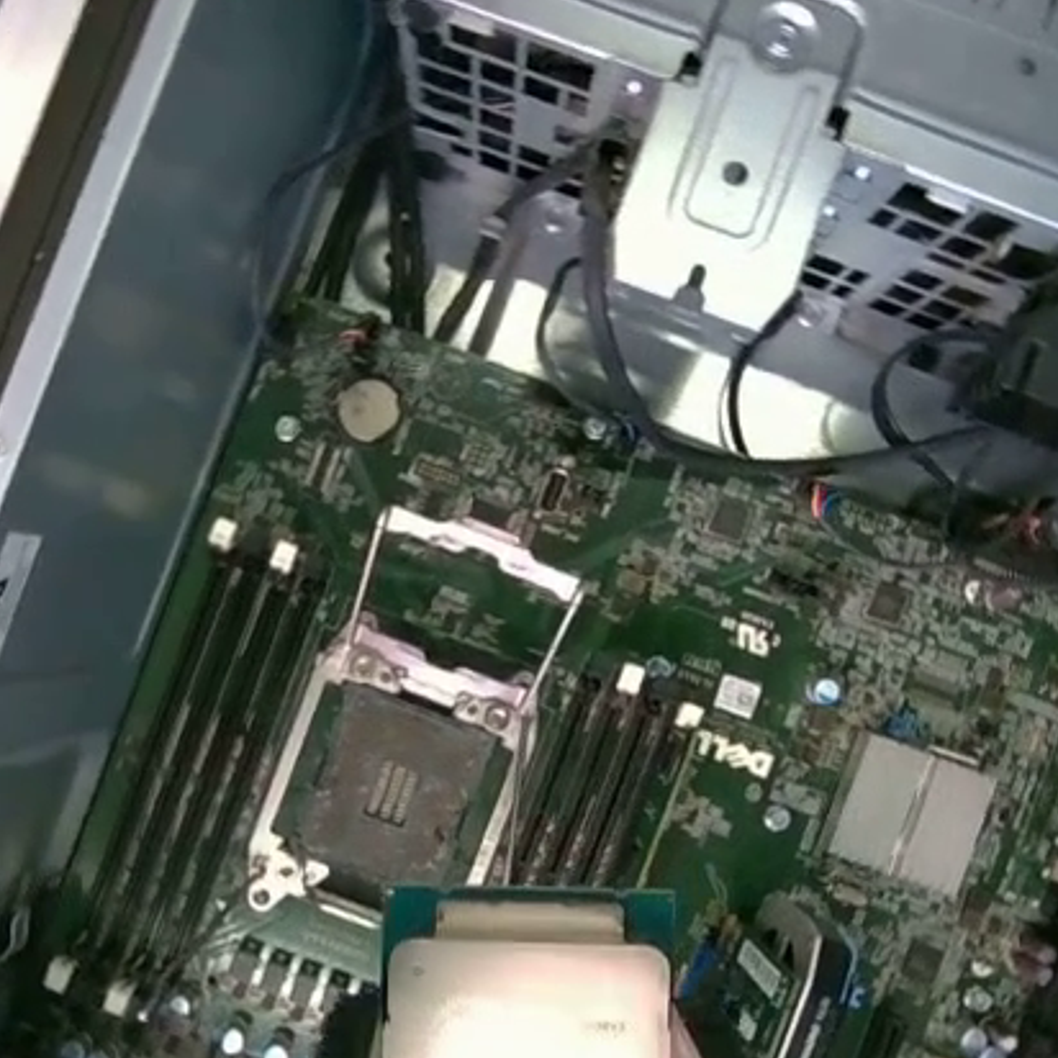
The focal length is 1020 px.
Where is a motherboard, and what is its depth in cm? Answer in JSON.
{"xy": [476, 640], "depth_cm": 33.4}
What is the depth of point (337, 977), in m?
0.330
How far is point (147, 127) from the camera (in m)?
0.187
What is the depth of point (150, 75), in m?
0.184
